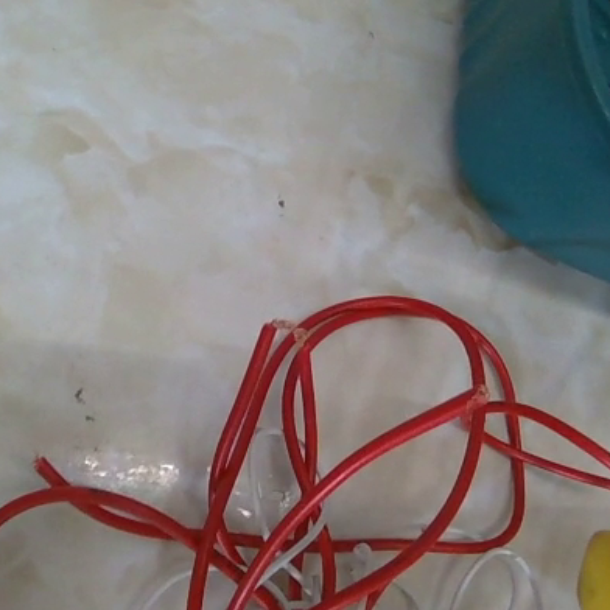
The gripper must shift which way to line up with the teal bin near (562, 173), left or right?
Right
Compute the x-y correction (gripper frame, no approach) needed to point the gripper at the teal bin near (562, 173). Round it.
Right by 8 cm and up by 4 cm
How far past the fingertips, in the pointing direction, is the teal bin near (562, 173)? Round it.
10 cm
